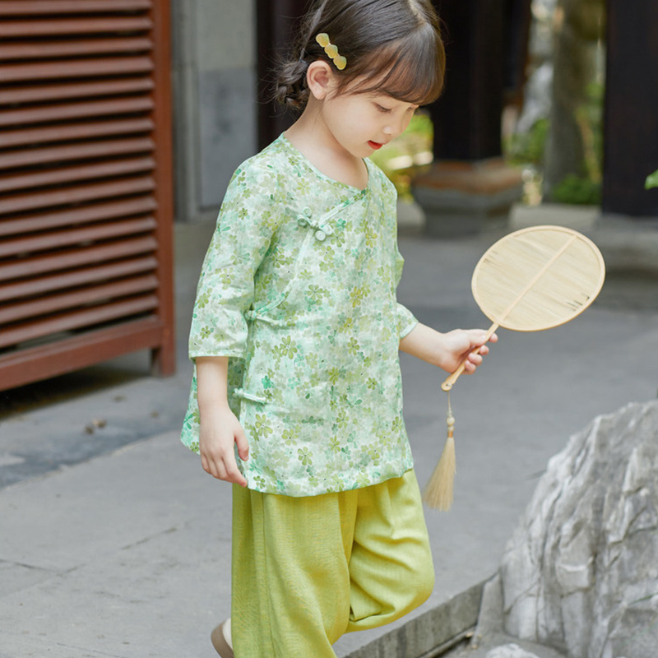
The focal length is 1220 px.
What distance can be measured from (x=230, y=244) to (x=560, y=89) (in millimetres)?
12616

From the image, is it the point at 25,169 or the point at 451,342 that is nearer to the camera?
the point at 451,342

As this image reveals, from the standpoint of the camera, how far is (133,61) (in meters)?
5.11

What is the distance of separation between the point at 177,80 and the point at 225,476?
199 inches

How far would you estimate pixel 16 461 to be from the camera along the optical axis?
4316 mm

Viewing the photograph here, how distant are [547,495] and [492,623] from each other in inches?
15.1

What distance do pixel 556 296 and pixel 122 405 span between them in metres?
2.88

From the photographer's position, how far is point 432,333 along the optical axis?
2.59m

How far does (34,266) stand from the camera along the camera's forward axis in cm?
476

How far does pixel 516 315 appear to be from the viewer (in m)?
2.54

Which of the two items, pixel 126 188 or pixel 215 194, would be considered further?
pixel 215 194

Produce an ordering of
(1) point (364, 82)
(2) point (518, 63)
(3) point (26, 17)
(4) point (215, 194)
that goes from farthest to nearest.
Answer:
(2) point (518, 63)
(4) point (215, 194)
(3) point (26, 17)
(1) point (364, 82)

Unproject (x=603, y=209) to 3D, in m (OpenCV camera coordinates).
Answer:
(1.73, -0.76, 7.69)

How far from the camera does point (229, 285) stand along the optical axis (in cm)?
230

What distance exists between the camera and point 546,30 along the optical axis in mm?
21656

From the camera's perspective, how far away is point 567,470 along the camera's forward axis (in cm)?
341

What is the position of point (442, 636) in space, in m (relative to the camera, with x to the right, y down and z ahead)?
(0.30, 0.82, 3.23)

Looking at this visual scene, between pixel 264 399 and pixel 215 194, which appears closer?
pixel 264 399

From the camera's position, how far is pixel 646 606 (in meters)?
2.96

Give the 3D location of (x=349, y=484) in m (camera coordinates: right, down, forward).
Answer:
(0.04, 0.30, 2.39)

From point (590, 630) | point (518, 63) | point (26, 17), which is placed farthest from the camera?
point (518, 63)

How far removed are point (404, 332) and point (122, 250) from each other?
2.78 m

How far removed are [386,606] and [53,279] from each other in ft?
9.02
